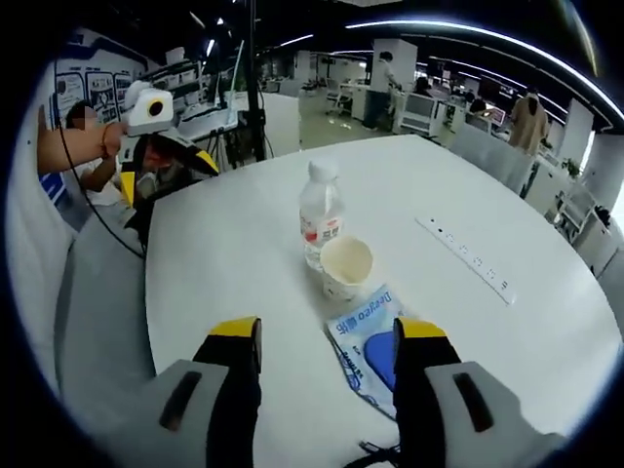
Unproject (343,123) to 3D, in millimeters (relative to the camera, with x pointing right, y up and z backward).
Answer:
(402, 2045, -3679)

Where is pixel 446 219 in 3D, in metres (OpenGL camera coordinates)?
(0.295, 0.018, -0.432)

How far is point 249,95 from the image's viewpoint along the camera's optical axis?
0.56 metres

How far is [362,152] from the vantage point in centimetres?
69.5

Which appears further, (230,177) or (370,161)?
(370,161)

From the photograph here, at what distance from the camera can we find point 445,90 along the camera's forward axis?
231.2cm

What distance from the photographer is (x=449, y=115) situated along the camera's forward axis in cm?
408.4

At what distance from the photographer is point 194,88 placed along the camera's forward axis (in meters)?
2.86

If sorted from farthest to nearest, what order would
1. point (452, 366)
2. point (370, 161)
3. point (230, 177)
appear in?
point (370, 161)
point (230, 177)
point (452, 366)

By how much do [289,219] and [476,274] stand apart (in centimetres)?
40.0

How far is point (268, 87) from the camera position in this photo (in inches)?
158.30

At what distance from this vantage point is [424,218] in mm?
433

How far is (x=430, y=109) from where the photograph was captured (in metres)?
2.16

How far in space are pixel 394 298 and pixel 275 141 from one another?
2.11 metres

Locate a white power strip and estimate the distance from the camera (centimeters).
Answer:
[465, 257], 34.6 centimeters

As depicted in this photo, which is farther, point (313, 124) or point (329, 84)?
point (329, 84)

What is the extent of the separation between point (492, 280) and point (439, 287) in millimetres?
143

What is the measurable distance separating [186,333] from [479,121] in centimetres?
287.7
